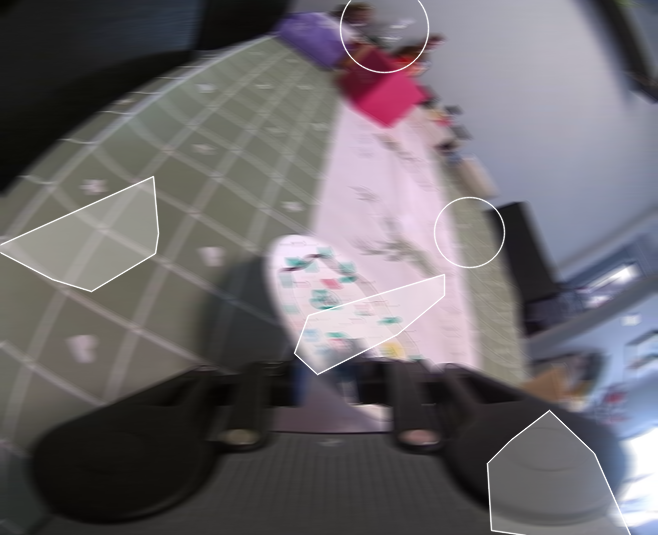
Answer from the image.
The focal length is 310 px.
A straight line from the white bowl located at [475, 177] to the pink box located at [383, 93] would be three hundred eighty millimetres long.
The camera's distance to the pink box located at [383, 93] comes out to five hundred four millimetres.
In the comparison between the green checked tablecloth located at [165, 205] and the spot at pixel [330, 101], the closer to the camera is the green checked tablecloth located at [165, 205].
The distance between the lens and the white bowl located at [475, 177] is seven hundred thirty-four millimetres.
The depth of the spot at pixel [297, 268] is one hundred seventy-four millimetres.
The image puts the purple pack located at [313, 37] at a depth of four hundred eighty-five millimetres.
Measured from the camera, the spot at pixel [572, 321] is one thousand eight hundred eighty millimetres away.
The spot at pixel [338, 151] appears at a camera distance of three hundred ninety-four millimetres.
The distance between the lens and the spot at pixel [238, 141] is two hundred sixty-nine millimetres.
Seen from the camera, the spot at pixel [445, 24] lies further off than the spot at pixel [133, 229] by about four hundred forty-six millimetres.
